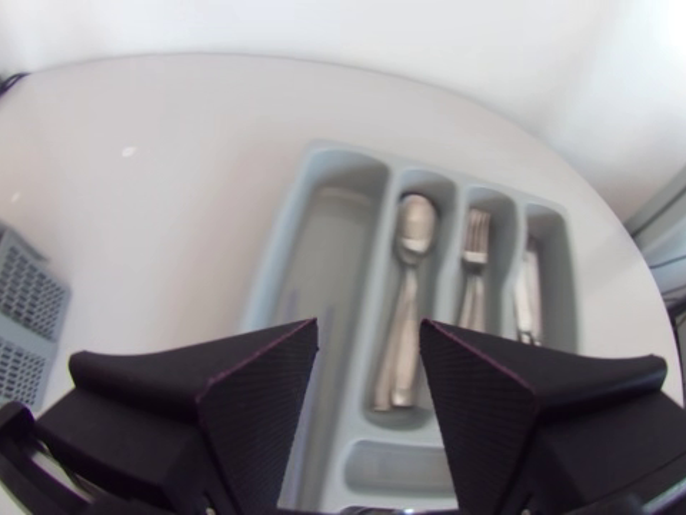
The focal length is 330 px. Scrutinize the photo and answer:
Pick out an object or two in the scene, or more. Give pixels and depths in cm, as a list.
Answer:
- spoon (409, 283): 29.3 cm
- knife (526, 292): 29.4 cm
- fork (473, 269): 29.8 cm

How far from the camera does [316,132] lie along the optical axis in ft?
1.265

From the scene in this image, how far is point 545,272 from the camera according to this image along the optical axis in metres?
0.294

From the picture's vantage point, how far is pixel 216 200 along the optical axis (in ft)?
1.061

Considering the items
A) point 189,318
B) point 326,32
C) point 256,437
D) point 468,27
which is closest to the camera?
point 256,437

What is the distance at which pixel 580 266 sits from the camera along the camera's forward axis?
0.328 m

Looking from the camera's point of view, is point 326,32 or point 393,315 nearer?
point 393,315

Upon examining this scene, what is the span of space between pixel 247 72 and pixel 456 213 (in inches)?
15.86

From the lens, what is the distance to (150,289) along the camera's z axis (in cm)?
27.0

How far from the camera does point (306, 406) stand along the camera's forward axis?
0.237 m

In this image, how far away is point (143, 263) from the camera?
0.282 m

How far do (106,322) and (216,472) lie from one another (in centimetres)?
28.6

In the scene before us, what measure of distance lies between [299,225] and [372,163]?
0.298 ft

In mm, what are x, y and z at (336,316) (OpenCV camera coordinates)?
(-6, 51, 276)

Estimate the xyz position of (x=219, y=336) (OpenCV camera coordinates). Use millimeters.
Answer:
(-106, 68, 259)

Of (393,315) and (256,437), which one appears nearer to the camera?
(256,437)

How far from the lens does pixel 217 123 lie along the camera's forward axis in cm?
38.2

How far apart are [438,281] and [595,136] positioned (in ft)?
1.718
